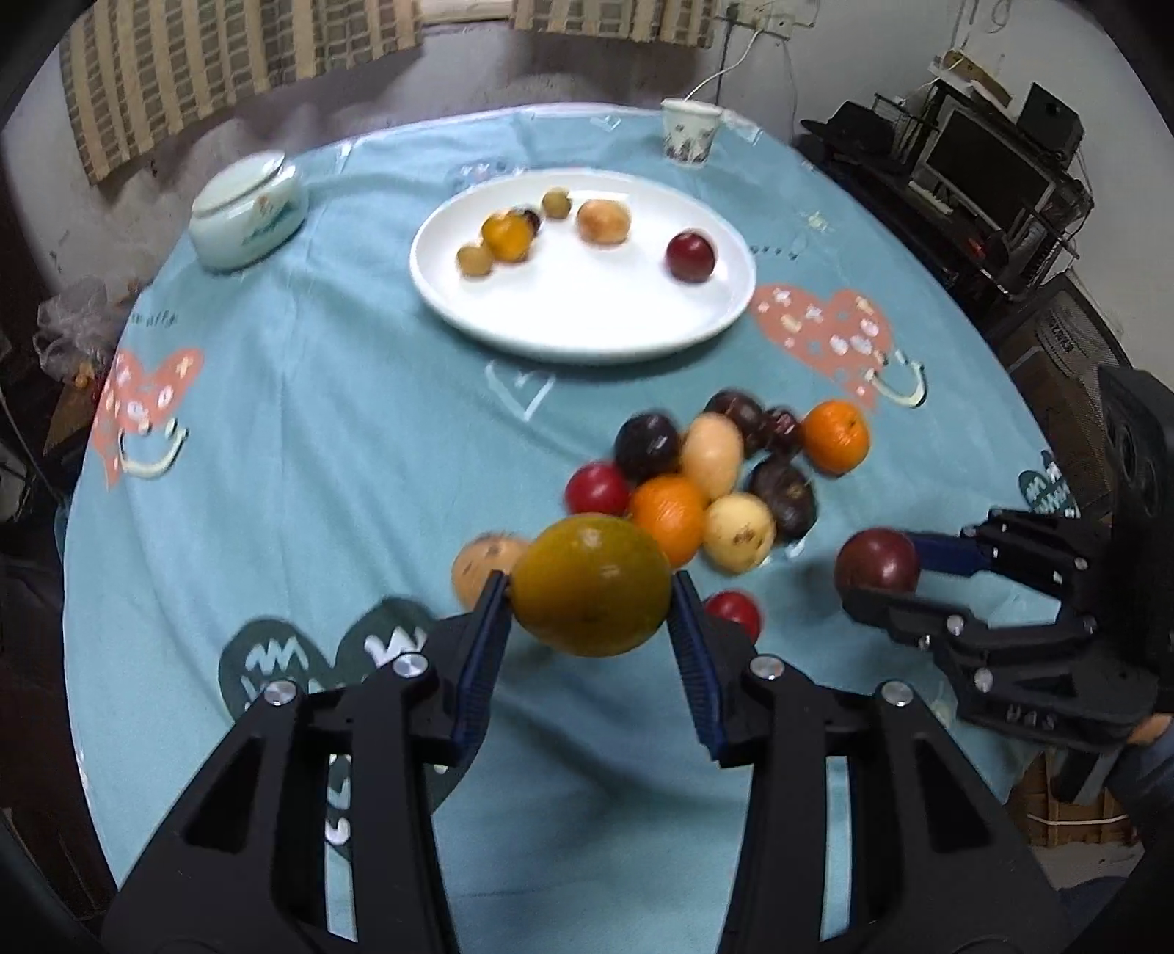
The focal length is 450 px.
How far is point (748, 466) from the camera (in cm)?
25.5
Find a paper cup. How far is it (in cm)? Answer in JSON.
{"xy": [690, 131], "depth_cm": 40.2}
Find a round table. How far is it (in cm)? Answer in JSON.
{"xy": [308, 411], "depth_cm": 24.4}
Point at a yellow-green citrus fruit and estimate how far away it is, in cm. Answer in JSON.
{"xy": [591, 583], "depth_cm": 10.3}
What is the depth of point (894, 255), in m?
0.39
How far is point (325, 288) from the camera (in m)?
0.30
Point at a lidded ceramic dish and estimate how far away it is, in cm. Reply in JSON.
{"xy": [245, 213], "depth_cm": 27.2}
